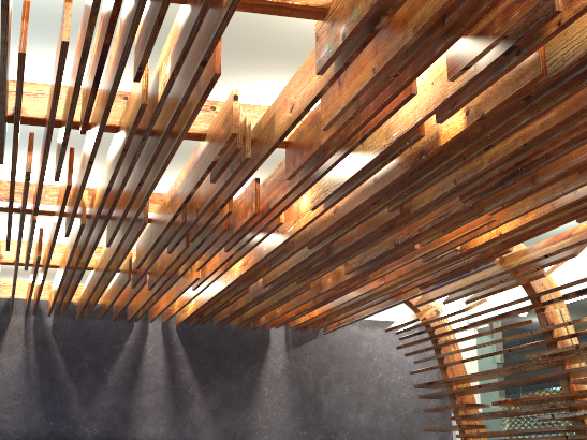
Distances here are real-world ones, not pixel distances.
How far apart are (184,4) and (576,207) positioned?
2726 mm

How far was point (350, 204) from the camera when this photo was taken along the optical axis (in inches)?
202

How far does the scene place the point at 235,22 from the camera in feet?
14.3

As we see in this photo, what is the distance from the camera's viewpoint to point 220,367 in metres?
9.26

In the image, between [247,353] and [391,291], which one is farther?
[247,353]

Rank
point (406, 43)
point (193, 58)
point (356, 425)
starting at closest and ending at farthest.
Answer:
point (406, 43)
point (193, 58)
point (356, 425)

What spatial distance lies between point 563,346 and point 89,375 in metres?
4.38

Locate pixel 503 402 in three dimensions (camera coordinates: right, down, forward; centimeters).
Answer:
(148, 129, 703)

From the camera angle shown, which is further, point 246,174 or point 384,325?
point 384,325

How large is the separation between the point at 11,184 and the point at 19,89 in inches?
50.3

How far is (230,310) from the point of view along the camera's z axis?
336 inches

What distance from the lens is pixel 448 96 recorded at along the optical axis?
3616 mm

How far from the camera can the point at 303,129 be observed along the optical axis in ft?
14.4

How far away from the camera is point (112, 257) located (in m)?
6.25

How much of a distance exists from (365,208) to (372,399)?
4897 millimetres

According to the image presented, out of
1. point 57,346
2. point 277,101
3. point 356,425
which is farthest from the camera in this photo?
point 356,425

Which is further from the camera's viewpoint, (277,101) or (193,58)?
(277,101)

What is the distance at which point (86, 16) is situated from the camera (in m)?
3.06

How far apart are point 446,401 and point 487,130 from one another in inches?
248

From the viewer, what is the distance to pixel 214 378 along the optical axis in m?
9.22

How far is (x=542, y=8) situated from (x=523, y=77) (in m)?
0.51

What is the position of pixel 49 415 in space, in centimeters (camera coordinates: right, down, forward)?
(-225, 181, 866)

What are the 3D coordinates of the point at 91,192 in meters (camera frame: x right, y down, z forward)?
(-1.29, -0.17, 5.93)
